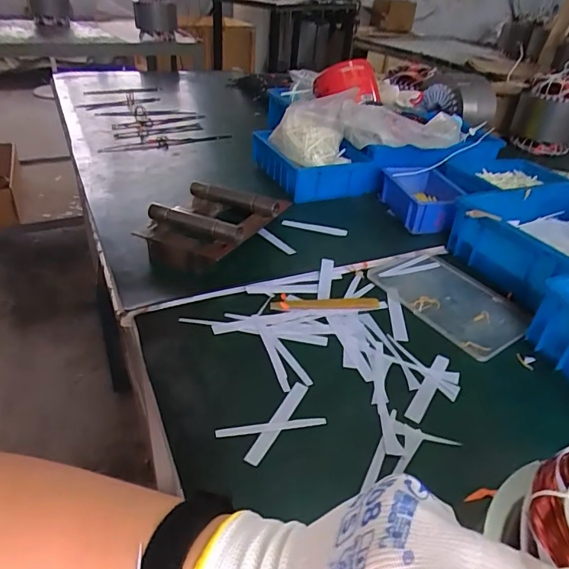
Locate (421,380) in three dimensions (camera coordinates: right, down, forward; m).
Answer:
(0.139, 0.097, 0.471)

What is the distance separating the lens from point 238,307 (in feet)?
1.77

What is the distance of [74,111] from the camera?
115.3cm

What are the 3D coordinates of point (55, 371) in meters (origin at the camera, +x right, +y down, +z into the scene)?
(-0.760, 0.290, 1.541)

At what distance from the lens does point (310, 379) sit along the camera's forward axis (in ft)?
1.51

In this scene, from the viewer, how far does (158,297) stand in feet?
1.72

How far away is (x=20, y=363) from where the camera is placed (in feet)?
5.24

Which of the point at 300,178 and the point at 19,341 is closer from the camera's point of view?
the point at 300,178

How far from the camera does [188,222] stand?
0.60 metres

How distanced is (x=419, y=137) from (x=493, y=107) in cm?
41.4

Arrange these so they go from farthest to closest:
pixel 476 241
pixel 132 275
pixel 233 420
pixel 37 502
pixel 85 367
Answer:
pixel 85 367
pixel 476 241
pixel 132 275
pixel 233 420
pixel 37 502

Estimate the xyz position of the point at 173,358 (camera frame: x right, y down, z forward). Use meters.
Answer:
(-0.114, 0.076, 0.477)

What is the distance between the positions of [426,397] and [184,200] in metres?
0.44

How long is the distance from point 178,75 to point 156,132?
0.43m

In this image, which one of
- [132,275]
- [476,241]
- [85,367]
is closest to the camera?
[132,275]

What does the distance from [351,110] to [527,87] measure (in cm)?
64.7

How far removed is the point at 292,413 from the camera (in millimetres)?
424

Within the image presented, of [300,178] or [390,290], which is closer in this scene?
[390,290]

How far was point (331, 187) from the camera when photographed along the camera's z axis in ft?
2.57

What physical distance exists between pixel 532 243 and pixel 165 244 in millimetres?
447

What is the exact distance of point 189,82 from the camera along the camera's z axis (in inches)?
54.87

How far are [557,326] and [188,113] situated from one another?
3.143 ft
